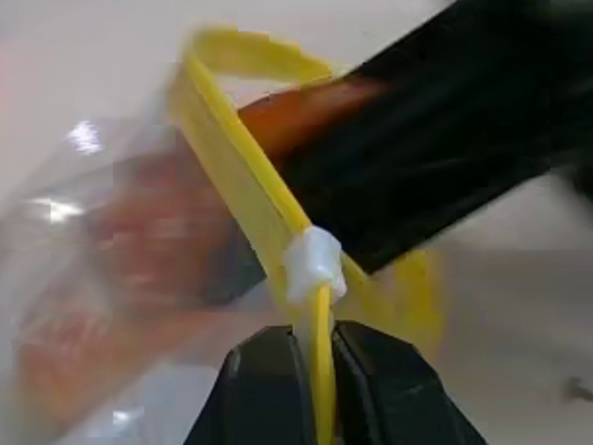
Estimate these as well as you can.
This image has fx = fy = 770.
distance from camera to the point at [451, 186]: 5.5 in
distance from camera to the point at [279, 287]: 4.3 in
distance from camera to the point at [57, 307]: 9.2 in
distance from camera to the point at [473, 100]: 5.3 in
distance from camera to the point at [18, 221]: 11.3 in
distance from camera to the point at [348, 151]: 5.5 in
